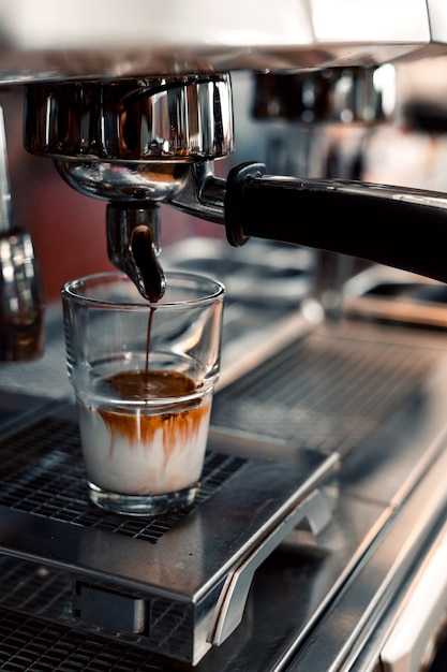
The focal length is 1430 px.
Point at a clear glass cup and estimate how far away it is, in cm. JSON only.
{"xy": [144, 385], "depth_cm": 58.2}
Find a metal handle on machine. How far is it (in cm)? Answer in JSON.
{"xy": [255, 558], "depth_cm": 56.3}
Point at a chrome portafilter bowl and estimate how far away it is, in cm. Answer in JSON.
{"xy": [132, 151], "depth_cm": 51.6}
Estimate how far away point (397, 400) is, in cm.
81.3
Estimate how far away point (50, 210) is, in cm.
85.8
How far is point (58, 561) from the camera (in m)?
0.54
